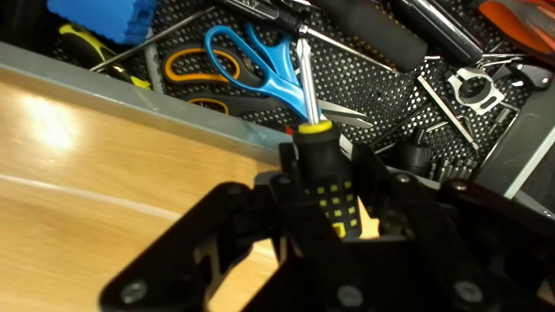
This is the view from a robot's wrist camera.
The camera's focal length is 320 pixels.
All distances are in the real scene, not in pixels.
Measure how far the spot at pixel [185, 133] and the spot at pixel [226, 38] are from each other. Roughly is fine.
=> 11 centimeters
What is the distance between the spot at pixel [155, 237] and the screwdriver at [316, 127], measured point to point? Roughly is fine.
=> 13 centimeters
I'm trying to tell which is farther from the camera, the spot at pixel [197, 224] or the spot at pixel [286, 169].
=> The spot at pixel [286, 169]
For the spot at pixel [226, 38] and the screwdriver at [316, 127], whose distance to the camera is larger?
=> The spot at pixel [226, 38]
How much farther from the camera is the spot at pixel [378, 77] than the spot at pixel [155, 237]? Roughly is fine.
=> 7 centimeters
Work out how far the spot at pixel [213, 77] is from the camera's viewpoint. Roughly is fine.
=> 27 centimeters
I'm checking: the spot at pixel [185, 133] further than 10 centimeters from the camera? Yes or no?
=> Yes
